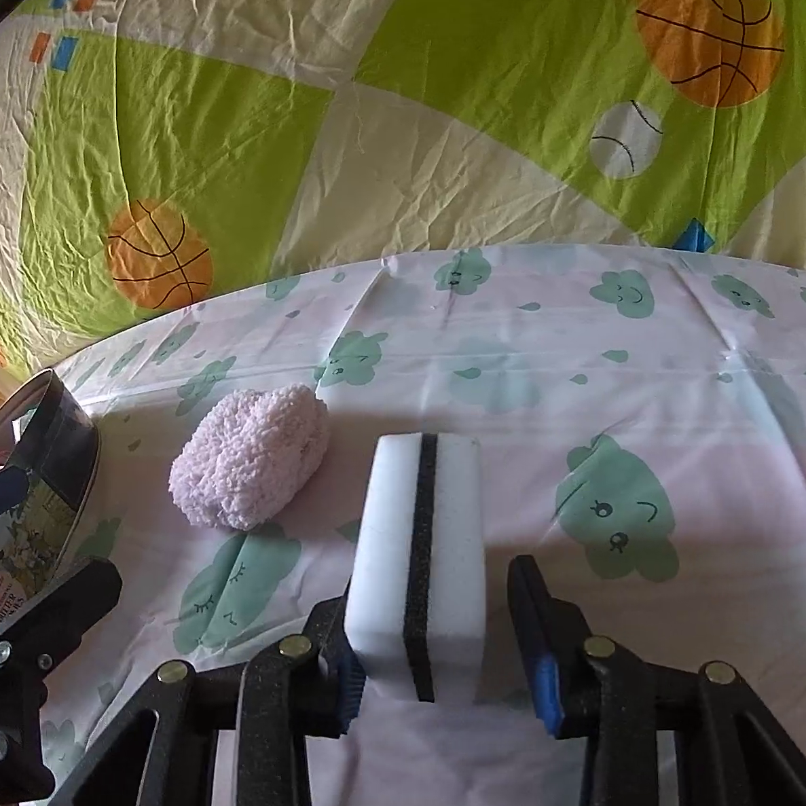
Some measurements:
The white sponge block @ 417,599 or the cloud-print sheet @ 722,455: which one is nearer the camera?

the white sponge block

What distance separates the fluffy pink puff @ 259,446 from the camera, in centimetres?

roughly 15 centimetres

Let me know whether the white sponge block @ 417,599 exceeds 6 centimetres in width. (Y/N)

N

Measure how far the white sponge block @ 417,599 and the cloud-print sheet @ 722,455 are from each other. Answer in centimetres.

roughly 14 centimetres

